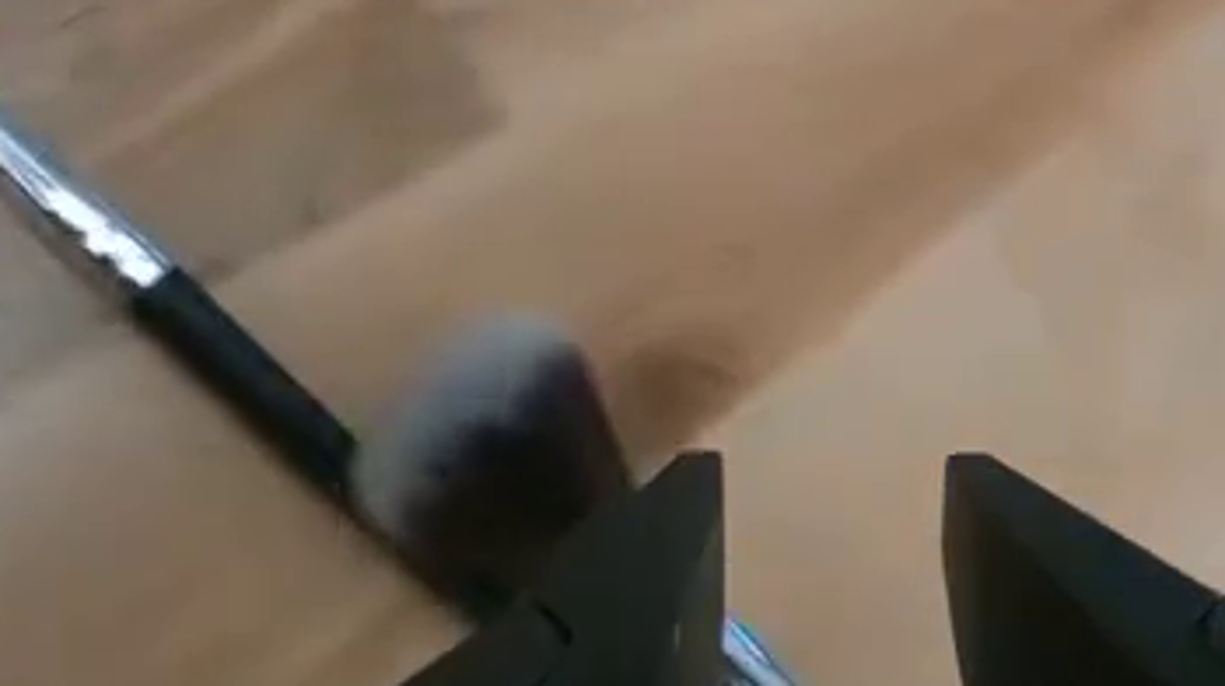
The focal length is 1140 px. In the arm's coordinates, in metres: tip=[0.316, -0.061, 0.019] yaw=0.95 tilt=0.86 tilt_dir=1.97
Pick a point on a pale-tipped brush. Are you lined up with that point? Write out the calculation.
Pale-tipped brush: at (484, 449)
Going straight down, the gripper lands at: (695, 552)
Gap right in the image ~ -0.027 m
Gap up in the image ~ 0.009 m
Image right, in the arm's axes = (cos(yaw), sin(yaw)) = (cos(0.95), sin(0.95)) = (0.582, 0.813)
Image up, in the arm's axes = (-sin(yaw), cos(yaw)) = (-0.813, 0.582)
Move = gap right * image right + gap up * image up = -0.027 * (0.582, 0.813) + 0.009 * (-0.813, 0.582) = (-0.023, -0.017) m
Target = tip + move = (0.316, -0.061) + (-0.023, -0.017) = (0.293, -0.078) m
Length of the move = sqrt((-0.023)**2 + (-0.017)**2) = 0.029 m
Lined up (within 0.02 m)? 0.029 >= 0.02, so no
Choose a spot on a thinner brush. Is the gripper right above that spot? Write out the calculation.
Thinner brush: at (85, 229)
Going straight down, the gripper lands at: (695, 552)
Gap right in the image ~ -0.069 m
Gap up in the image ~ 0.026 m
Image right, in the arm's axes = (cos(yaw), sin(yaw)) = (cos(0.95), sin(0.95)) = (0.582, 0.813)
Image up, in the arm's axes = (-sin(yaw), cos(yaw)) = (-0.813, 0.582)
Move = gap right * image right + gap up * image up = -0.069 * (0.582, 0.813) + 0.026 * (-0.813, 0.582) = (-0.061, -0.041) m
Target = tip + move = (0.316, -0.061) + (-0.061, -0.041) = (0.255, -0.102) m
Length of the move = sqrt((-0.061)**2 + (-0.041)**2) = 0.073 m
Lined up (within 0.02 m)? 0.073 >= 0.02, so no
